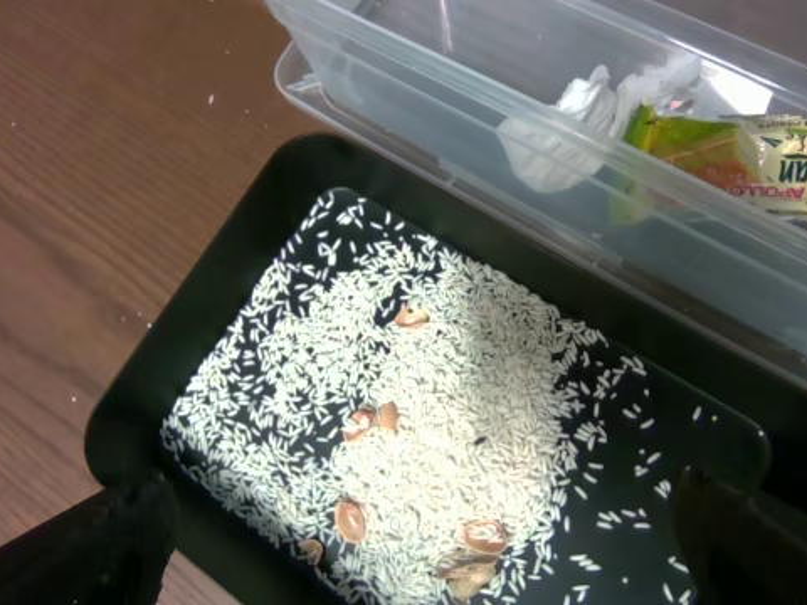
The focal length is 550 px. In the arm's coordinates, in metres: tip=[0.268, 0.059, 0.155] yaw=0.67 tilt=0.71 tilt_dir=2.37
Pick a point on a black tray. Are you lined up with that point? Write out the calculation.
Black tray: pixel (320, 162)
Going straight down, the gripper lands at: (455, 463)
Error right in the image: about -0.065 m
Error up in the image: about 0.145 m
Image right, in the arm's axes = (cos(yaw), sin(yaw)) = (cos(0.67), sin(0.67)) = (0.784, 0.621)
Image up, in the arm's axes = (-sin(yaw), cos(yaw)) = (-0.621, 0.784)
Move = error right * image right + error up * image up = -0.065 * (0.784, 0.621) + 0.145 * (-0.621, 0.784) = (-0.141, 0.073) m
New position = tip + move = (0.268, 0.059) + (-0.141, 0.073) = (0.127, 0.132) m
Length of the move = sqrt((-0.141)^2 + 0.073^2) = 0.159 m
Lined up (within 0.02 m)? 0.159 >= 0.02, so no
